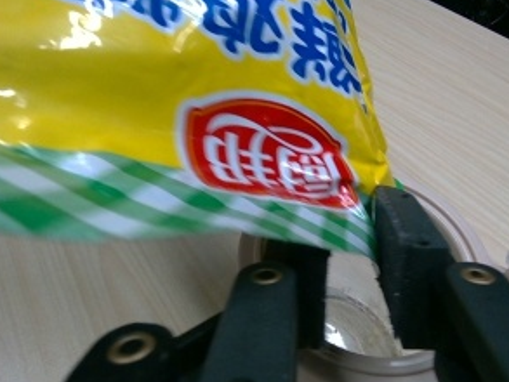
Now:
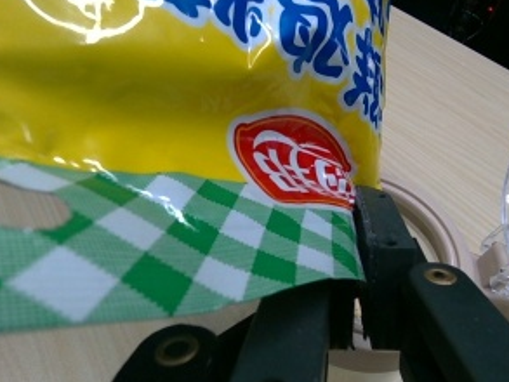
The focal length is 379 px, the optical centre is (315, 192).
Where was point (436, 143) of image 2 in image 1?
[458, 135]
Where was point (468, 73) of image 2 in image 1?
[492, 58]
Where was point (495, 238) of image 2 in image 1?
out of view
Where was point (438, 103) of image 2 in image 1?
[459, 91]
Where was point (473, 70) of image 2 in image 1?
[497, 55]
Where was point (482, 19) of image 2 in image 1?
[507, 3]
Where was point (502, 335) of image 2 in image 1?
on the gripper
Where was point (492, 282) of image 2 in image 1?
out of view
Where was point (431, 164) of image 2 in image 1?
[452, 158]
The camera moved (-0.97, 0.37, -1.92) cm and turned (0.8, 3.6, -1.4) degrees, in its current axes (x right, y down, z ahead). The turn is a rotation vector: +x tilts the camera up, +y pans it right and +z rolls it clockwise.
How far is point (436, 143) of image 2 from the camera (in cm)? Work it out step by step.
In image 1: (458, 135)
Lens distortion: small
Without the rotation = (458, 135) rotated by (-0.8, -3.6, 1.4) degrees = (432, 145)
Parallax in x = 432 - 436 = -4 px, too small to triangulate
Depth by eye ≈ 35.8 cm
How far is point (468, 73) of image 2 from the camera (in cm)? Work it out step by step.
In image 1: (492, 58)
Lens distortion: small
Without the rotation = (492, 58) rotated by (-0.8, -3.6, 1.4) degrees = (466, 71)
Parallax in x = 466 - 468 = -2 px, too small to triangulate
Depth by eye ≈ 48.3 cm
